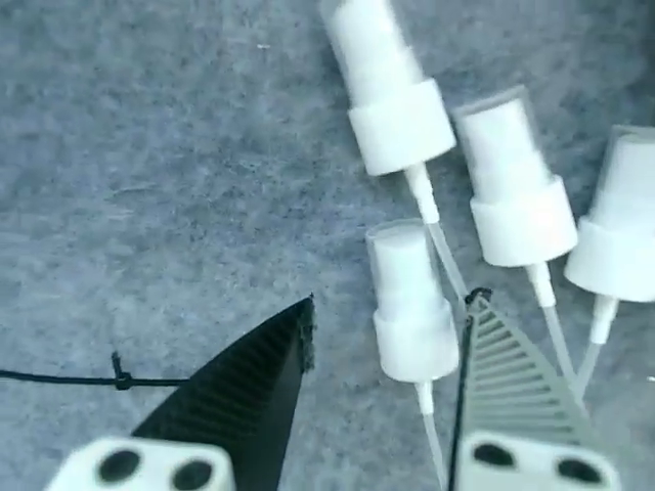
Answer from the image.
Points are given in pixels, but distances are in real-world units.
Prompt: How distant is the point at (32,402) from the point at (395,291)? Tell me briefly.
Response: About 140 mm apart.

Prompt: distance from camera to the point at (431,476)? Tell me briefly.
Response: 163 mm or so.

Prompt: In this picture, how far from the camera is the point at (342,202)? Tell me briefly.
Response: Approximately 133 mm.

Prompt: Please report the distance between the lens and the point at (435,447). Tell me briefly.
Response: Roughly 159 mm from the viewpoint.

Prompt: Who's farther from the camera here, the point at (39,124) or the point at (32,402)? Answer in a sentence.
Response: My answer is the point at (32,402).

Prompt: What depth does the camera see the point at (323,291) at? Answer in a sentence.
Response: I'd say 142 mm.

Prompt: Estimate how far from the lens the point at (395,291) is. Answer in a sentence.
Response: It's about 124 mm away.

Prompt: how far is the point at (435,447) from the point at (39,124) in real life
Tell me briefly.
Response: ~161 mm

